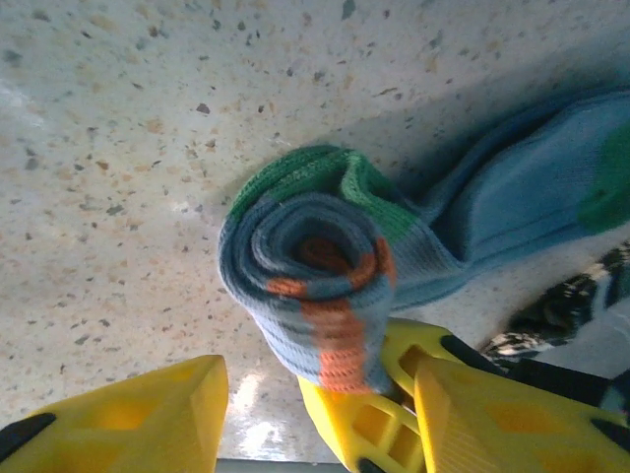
Input: Operator question: how far should I jog the arm left/right and up/down to center on the knit at pixel (327, 250)?
Output: right: 0.2 centimetres, up: 2.4 centimetres
Input: How far must the end effector move forward until its tips are level with the knit at pixel (327, 250)?
Output: around 2.0 centimetres
